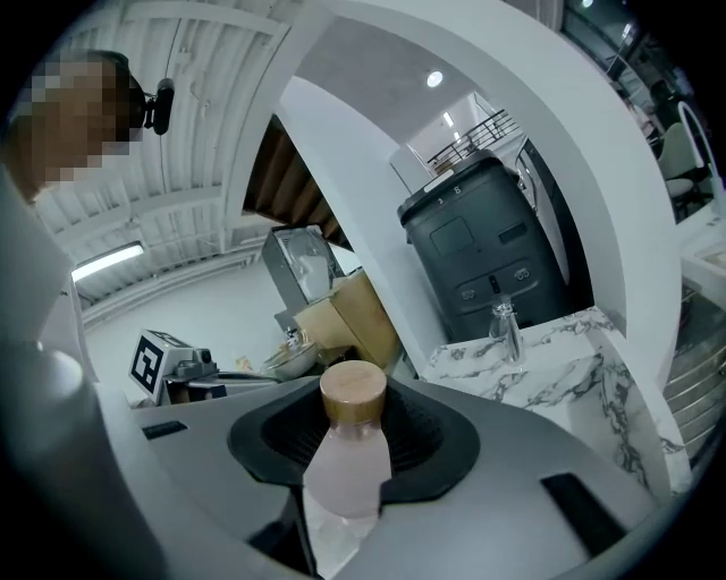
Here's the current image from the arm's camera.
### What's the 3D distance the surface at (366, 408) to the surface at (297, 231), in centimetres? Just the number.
184.4

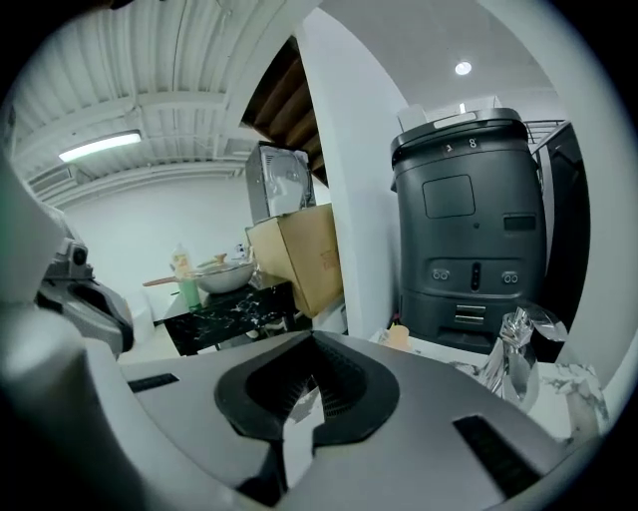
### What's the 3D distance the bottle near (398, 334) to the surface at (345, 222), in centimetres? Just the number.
48.3

